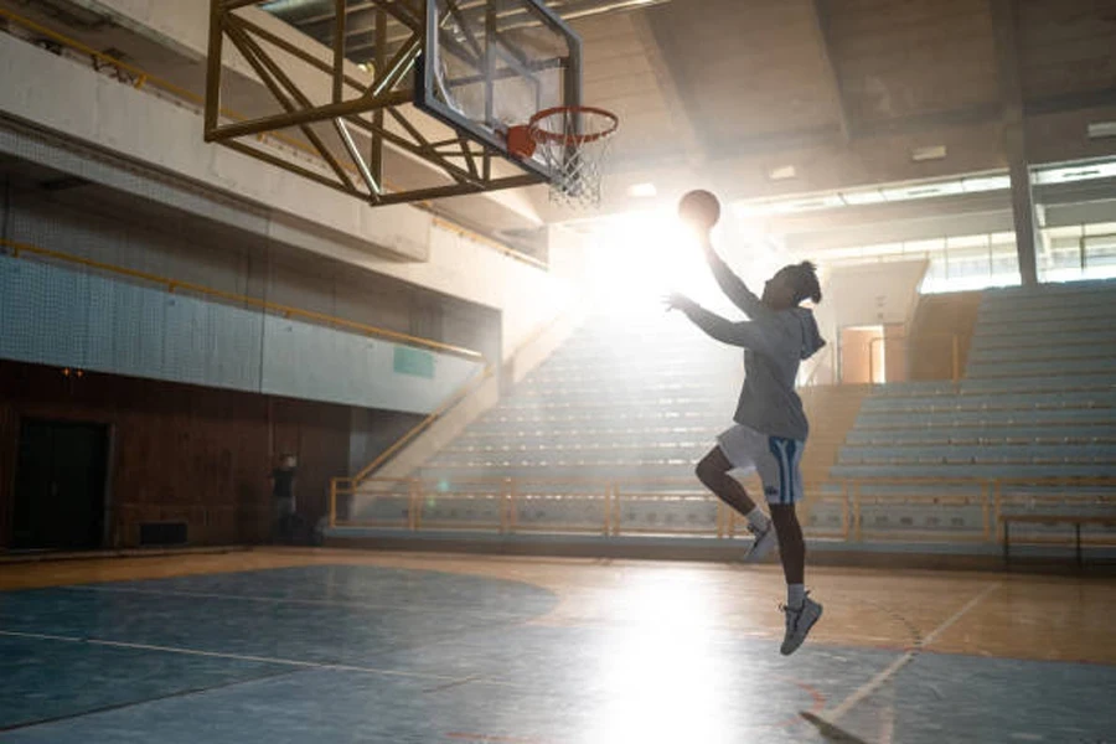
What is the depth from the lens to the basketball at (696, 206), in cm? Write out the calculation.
Edges: (677, 209), (721, 209)
Real size across the view ≈ 21.6 cm
Apparent size = 721 - 677 = 44 px
Focal length ≈ 980 px
Depth = focal length × real size / apparent size = 980 × 21.6 / 44 = 481.1 cm
